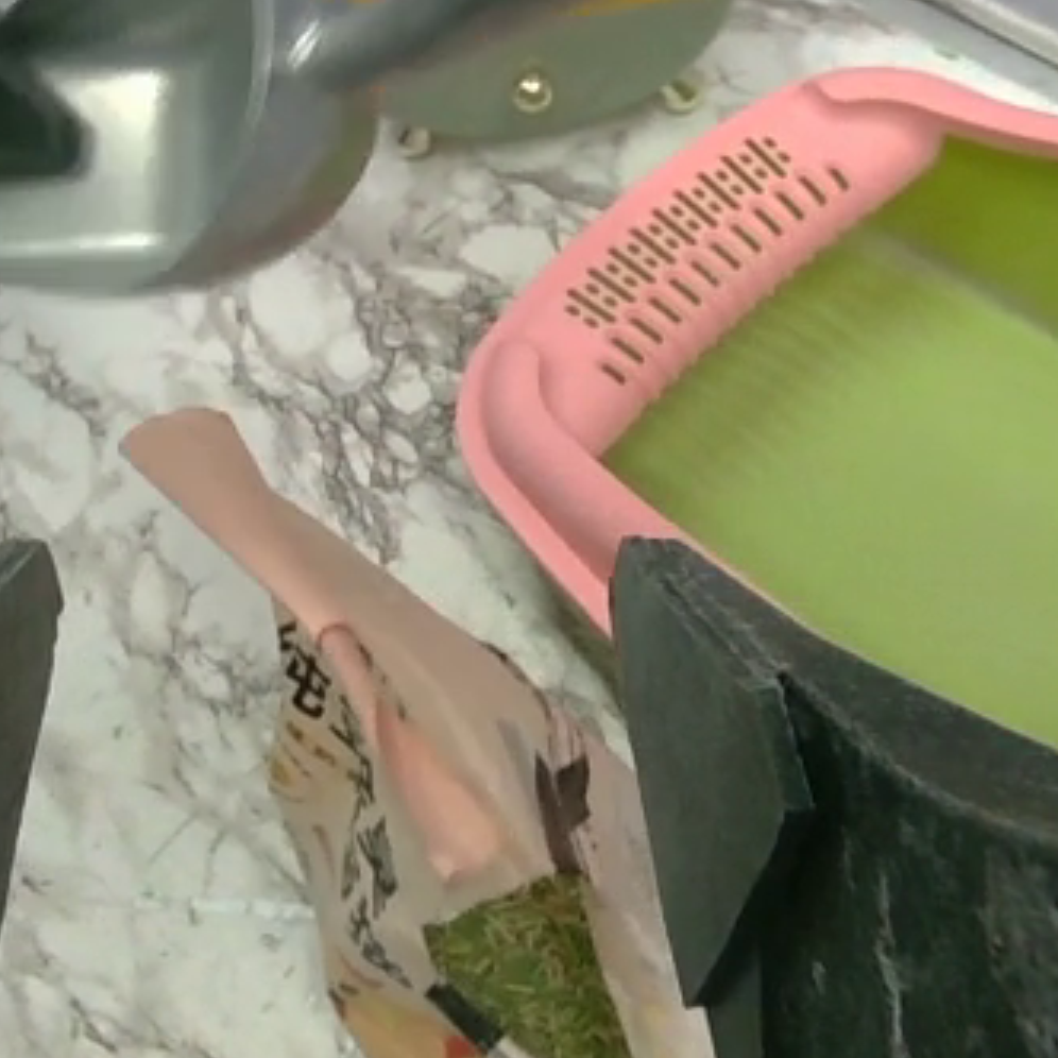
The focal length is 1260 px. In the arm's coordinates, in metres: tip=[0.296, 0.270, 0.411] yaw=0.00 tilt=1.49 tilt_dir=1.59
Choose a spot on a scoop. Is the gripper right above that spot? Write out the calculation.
Scoop: pixel (199, 30)
Going straight down, the gripper lands at: (521, 857)
Offset right in the picture ≈ -0.042 m
Offset up in the picture ≈ 0.152 m
Picture right, in the arm's axes = (cos(yaw), sin(yaw)) = (cos(0.00), sin(0.00)) = (1.000, 0.000)
Picture up, in the arm's axes = (-sin(yaw), cos(yaw)) = (0.000, 1.000)
Move = offset right × picture right + offset up × picture up = -0.042 × (1.000, 0.000) + 0.152 × (0.000, 1.000) = (-0.042, 0.152) m
Target = tip + move = (0.296, 0.270) + (-0.042, 0.152) = (0.254, 0.422) m
Distance to move = √((-0.042)² + 0.152²) = 0.158 m
Lined up (within 0.02 m)? 0.158 ≥ 0.02, so no
